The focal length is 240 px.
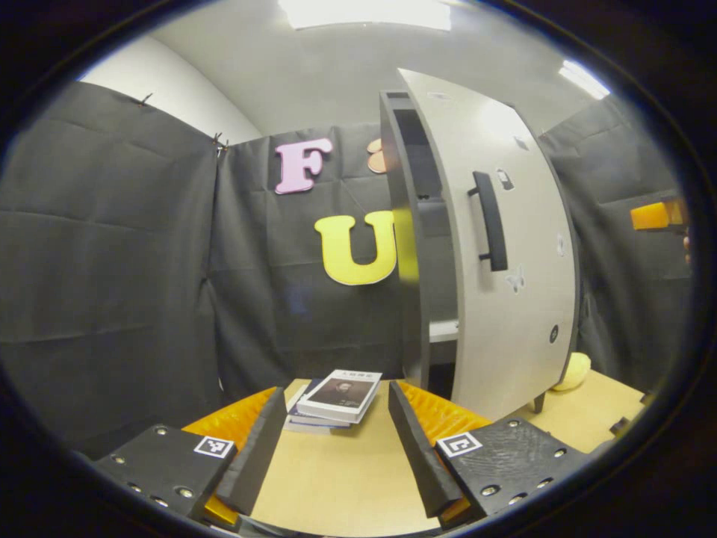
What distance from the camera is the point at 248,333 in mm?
928

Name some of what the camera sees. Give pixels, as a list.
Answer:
- dark vertical handle [491, 220]
- bare wooden table [336, 486]

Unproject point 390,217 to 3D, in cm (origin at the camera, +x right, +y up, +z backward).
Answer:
(13.1, 23.7, -94.0)

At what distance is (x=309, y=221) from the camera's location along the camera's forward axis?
98.1 cm

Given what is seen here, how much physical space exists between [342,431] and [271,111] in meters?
2.919

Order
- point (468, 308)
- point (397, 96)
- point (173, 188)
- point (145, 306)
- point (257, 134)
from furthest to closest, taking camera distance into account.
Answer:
point (257, 134), point (173, 188), point (145, 306), point (397, 96), point (468, 308)

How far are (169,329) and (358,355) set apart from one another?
76.0 cm

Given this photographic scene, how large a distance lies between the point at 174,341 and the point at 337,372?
624 millimetres

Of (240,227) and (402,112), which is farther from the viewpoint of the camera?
(240,227)

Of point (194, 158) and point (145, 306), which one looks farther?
point (194, 158)

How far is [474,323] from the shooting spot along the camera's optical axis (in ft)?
0.837

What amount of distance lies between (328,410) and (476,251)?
53.2cm

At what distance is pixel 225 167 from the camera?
3.259ft

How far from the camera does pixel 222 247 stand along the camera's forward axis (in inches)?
36.69

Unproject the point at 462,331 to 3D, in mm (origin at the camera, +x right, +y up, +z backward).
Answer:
(125, -83, -256)

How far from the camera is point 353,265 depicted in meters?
0.944

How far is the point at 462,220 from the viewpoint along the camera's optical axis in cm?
25.8

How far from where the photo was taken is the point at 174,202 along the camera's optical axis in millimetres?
726
